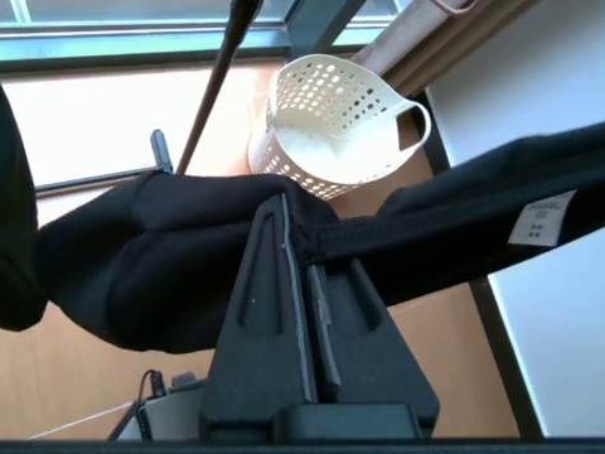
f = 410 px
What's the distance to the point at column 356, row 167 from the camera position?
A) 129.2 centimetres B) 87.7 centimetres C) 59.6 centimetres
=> A
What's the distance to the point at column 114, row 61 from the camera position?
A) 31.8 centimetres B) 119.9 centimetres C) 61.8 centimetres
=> B
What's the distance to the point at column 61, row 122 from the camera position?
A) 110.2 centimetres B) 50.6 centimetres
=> A
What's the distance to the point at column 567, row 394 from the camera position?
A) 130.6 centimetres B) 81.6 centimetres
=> A
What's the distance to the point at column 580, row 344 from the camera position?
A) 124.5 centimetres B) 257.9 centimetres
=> A
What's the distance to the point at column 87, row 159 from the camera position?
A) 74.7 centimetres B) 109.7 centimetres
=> B
